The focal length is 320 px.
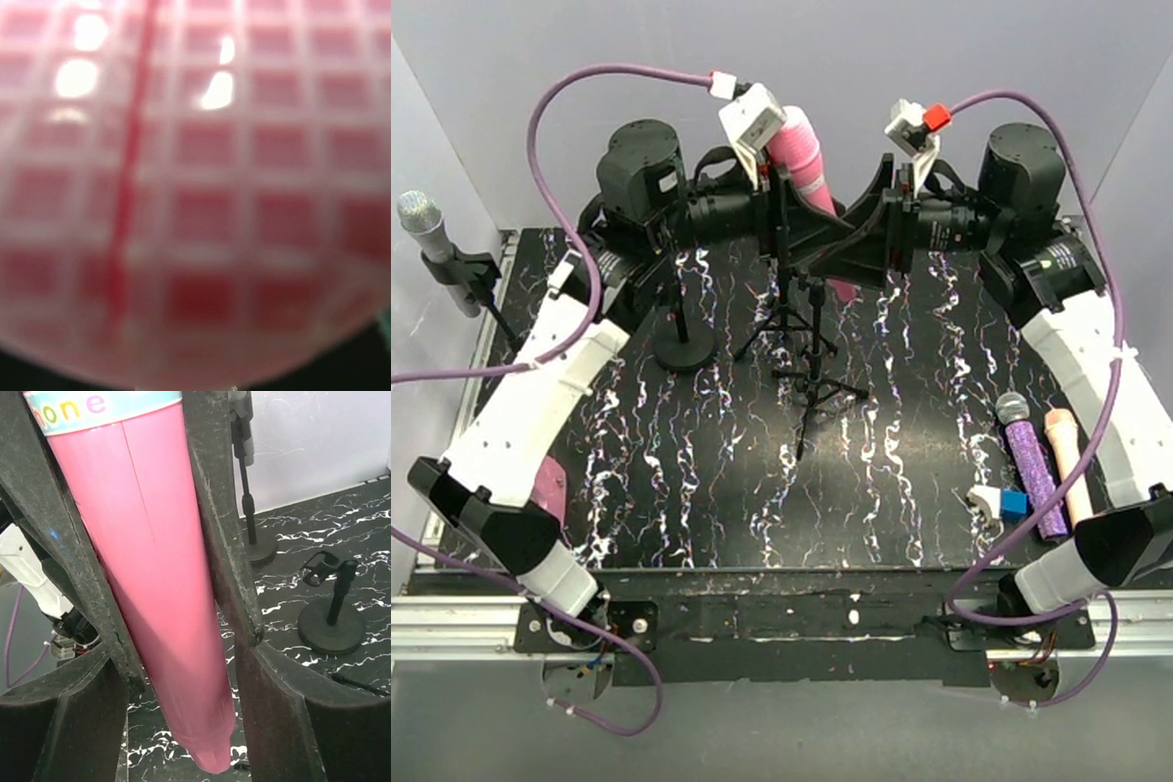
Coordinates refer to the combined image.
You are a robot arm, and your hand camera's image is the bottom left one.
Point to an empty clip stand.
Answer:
[330,604]

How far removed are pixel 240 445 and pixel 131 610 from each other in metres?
0.513

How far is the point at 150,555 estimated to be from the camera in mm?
85

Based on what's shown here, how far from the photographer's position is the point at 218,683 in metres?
0.120

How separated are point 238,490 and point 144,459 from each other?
78.7 cm

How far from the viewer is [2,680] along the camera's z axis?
691 millimetres

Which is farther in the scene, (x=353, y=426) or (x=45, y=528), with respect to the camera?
(x=353, y=426)

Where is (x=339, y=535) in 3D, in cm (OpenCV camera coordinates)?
(32.1, -11.4, 72.0)

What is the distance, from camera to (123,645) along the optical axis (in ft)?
0.310

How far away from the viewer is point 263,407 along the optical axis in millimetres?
677

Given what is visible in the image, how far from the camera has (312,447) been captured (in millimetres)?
766

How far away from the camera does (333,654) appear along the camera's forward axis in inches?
21.94

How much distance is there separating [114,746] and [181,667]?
0.032 meters

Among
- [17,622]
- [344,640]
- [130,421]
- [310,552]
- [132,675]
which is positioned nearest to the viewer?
[130,421]

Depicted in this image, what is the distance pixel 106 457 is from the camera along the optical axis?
0.241 ft

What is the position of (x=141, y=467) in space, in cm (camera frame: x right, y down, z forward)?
(-1.3, -2.9, 7.6)

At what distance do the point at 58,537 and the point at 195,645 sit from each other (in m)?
0.053

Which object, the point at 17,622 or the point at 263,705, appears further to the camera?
the point at 17,622
